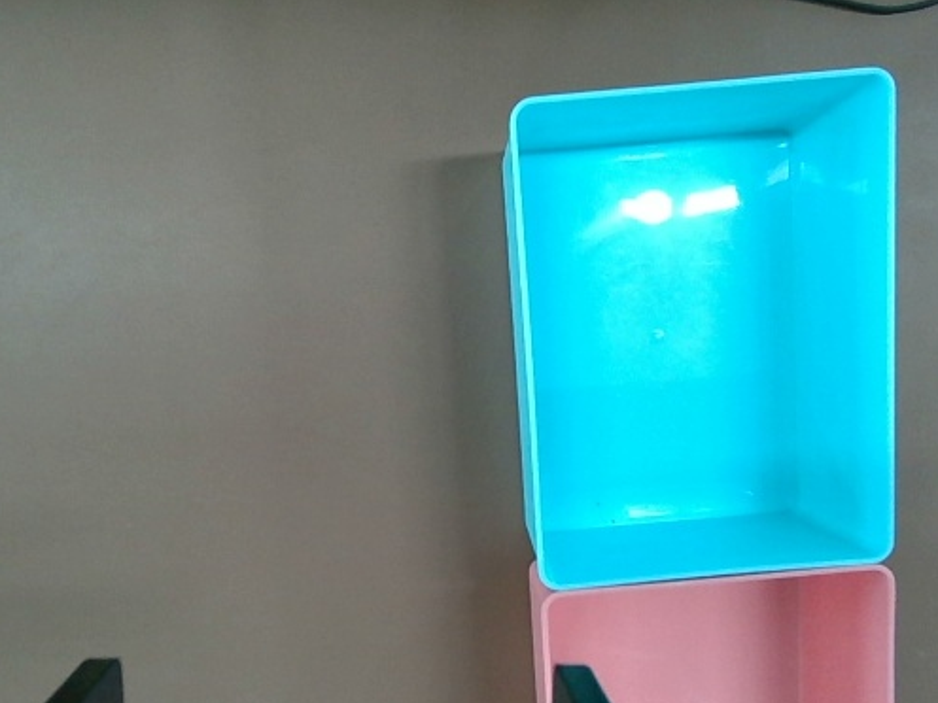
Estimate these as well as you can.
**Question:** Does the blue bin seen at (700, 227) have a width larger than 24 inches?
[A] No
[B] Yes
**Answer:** A

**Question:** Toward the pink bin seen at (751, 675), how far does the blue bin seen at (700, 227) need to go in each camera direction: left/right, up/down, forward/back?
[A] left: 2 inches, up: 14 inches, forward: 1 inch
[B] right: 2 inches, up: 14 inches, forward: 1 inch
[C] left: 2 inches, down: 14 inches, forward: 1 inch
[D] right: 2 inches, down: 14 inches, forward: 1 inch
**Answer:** D

